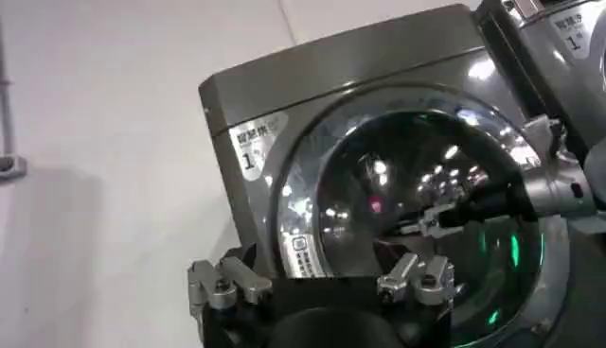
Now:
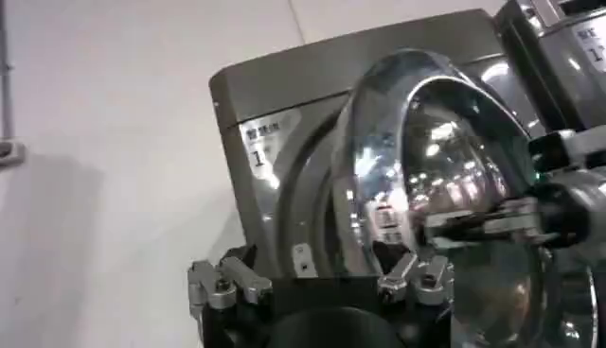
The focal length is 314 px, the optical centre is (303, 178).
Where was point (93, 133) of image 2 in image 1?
[91, 143]
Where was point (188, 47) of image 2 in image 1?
[181, 53]
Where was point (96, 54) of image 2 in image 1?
[90, 65]
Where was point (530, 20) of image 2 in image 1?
[510, 12]
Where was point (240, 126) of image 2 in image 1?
[230, 130]
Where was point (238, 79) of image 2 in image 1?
[227, 85]
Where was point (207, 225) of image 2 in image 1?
[207, 228]
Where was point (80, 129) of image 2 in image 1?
[79, 139]
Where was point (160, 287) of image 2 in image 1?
[164, 290]
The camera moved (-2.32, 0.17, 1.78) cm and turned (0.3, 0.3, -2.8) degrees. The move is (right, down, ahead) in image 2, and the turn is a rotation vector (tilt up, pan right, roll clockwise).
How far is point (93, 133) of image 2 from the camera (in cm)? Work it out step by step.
In image 1: (91, 143)
Lens distortion: small
Without the rotation = (91, 143) rotated by (-0.3, -0.3, 2.8) degrees = (91, 134)
Disparity in x = 91 − 93 = -2 px, too small to triangulate
Estimated depth ≈ 140.4 cm
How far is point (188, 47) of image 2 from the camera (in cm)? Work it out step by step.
In image 1: (181, 53)
Lens distortion: small
Without the rotation = (181, 53) rotated by (-0.3, -0.3, 2.8) degrees = (186, 49)
Disparity in x = 186 − 188 = -2 px, too small to triangulate
Estimated depth ≈ 157.6 cm
